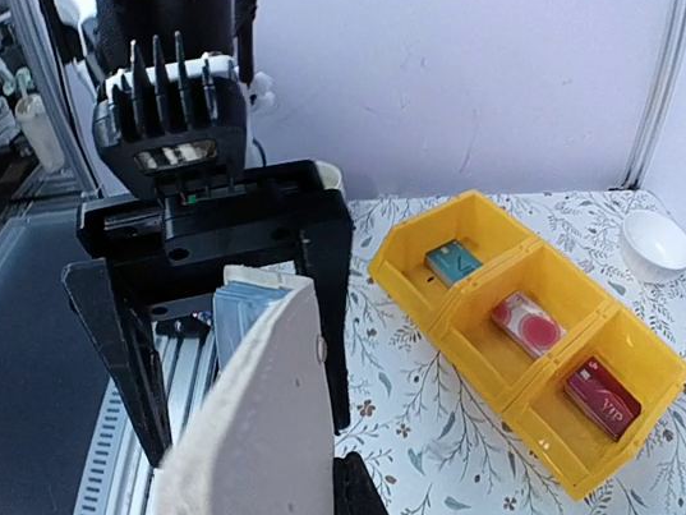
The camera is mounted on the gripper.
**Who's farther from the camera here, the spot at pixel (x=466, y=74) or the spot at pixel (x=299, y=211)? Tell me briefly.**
My answer is the spot at pixel (x=466, y=74).

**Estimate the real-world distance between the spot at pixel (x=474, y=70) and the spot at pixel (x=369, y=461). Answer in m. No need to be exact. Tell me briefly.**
Around 0.55 m.

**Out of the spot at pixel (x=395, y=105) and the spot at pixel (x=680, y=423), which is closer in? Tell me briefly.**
The spot at pixel (x=680, y=423), it seems.

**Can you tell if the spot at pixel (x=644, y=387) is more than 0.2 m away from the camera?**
Yes

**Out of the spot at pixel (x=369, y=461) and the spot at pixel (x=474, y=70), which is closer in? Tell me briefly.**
That's the spot at pixel (x=369, y=461).

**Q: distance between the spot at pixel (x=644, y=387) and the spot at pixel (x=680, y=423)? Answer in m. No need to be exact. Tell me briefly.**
About 0.07 m apart.

